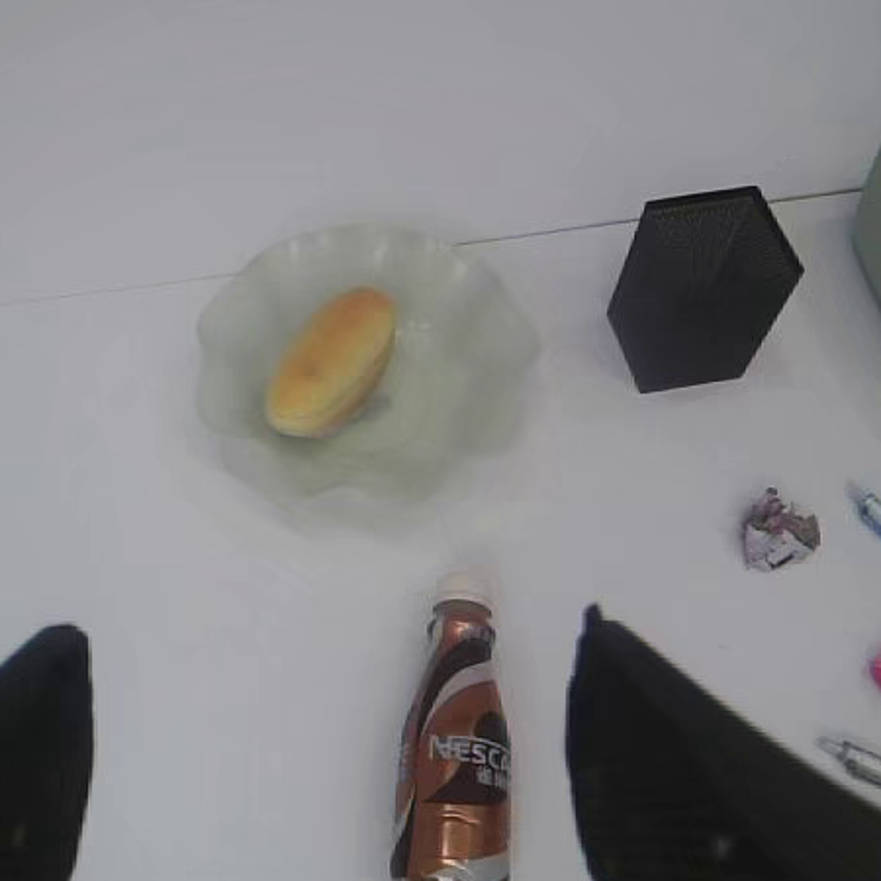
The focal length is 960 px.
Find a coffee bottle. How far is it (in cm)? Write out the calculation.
Pixel: (453, 807)
Edge pixels: (402, 737), (507, 740)
Size in the image = √((507 − 402)² + (740 − 737)²) = 105 px
Physical size ≈ 5.3 cm
Depth = focal length × physical size ÷ size in the image = 960 × 5.3 ÷ 105 = 48.5 cm
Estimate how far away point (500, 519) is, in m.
0.606
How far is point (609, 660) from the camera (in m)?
0.106
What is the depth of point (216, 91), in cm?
81.7
